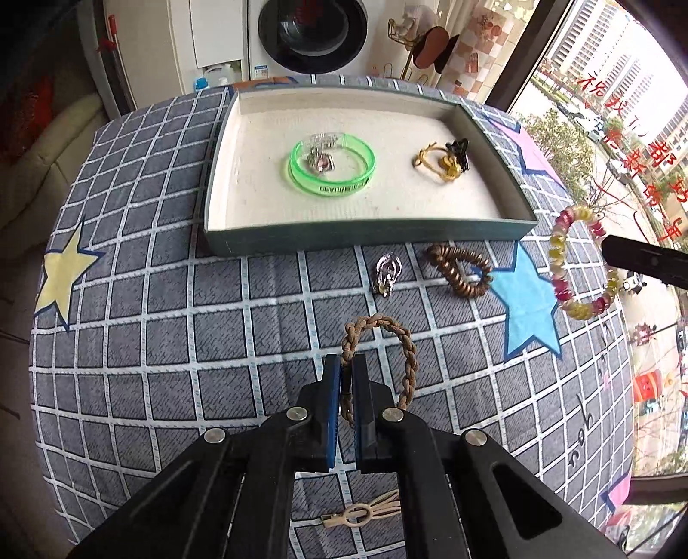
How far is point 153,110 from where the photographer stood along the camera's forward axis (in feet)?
0.804

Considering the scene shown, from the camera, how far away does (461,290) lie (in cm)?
19.3

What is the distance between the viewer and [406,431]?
0.227 feet

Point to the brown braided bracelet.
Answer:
(378, 364)

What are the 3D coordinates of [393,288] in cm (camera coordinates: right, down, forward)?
(3.5, -0.4, 19.5)

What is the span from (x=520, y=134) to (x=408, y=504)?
561mm

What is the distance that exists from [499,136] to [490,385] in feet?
1.248

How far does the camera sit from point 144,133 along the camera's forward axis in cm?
22.8

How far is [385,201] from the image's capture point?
22.1 cm

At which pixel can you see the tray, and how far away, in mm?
[366,234], 190 mm

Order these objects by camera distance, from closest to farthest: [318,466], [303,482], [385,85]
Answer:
[318,466] < [303,482] < [385,85]

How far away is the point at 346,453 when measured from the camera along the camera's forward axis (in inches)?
5.90

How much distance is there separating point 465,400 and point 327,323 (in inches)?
4.62

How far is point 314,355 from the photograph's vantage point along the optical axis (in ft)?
0.557

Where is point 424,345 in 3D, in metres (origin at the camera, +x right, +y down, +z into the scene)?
(0.056, 0.037, 0.183)

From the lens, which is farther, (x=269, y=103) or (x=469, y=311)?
(x=269, y=103)

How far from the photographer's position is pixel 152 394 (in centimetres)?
14.1

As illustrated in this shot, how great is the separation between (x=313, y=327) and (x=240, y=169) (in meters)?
0.163

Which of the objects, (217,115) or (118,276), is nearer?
(118,276)
